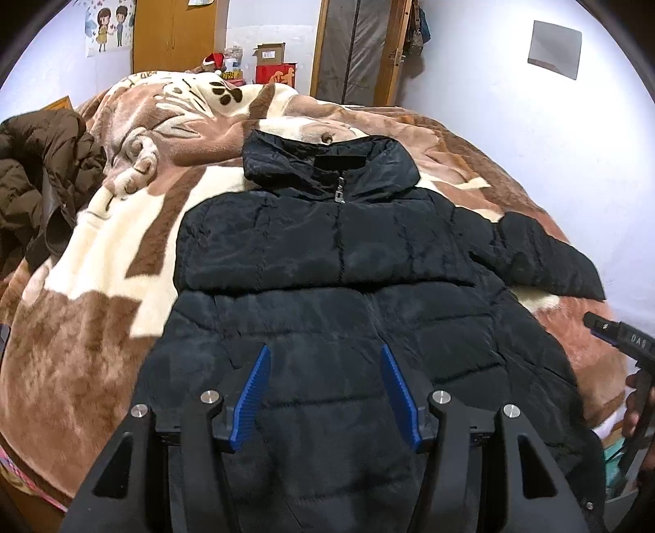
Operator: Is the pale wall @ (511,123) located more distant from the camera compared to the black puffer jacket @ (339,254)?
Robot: yes
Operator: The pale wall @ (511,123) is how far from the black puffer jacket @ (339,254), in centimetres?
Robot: 165.0 centimetres
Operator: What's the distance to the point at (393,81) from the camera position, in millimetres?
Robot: 1596 millimetres
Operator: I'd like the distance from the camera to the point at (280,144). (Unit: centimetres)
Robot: 42.5 centimetres
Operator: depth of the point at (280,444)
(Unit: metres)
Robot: 0.171 metres
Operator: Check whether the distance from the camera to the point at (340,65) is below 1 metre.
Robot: no
